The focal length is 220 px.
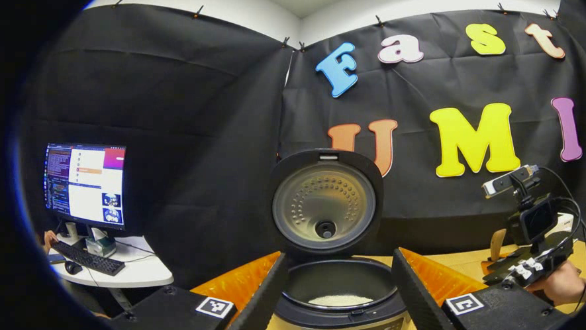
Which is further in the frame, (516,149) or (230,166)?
(230,166)

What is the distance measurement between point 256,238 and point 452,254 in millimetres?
820

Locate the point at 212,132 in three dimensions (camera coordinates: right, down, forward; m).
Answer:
(-0.367, -0.158, 0.887)

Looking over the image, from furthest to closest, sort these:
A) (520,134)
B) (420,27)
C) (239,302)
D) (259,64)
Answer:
(259,64)
(420,27)
(520,134)
(239,302)

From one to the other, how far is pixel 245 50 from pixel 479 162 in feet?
3.953

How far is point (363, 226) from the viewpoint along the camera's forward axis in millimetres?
377

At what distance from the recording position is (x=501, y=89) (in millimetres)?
423

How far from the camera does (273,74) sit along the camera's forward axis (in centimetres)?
107.7

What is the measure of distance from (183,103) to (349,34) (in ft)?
3.036

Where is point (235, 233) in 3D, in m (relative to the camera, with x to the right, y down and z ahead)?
(-0.269, 0.338, 0.872)

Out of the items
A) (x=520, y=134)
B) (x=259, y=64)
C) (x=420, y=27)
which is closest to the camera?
(x=520, y=134)

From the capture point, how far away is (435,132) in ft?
2.011

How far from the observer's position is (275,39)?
1.071 metres

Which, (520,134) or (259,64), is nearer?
(520,134)

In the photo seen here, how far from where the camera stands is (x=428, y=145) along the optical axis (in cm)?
63.4

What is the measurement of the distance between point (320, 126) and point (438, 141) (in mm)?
525

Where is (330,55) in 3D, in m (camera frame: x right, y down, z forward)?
(0.169, -0.661, 0.974)

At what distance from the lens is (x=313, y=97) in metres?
1.016

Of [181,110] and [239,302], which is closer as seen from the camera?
[239,302]

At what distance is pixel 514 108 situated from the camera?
1.284ft

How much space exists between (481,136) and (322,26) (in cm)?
158.5

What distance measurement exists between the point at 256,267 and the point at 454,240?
749mm

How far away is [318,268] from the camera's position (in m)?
0.346
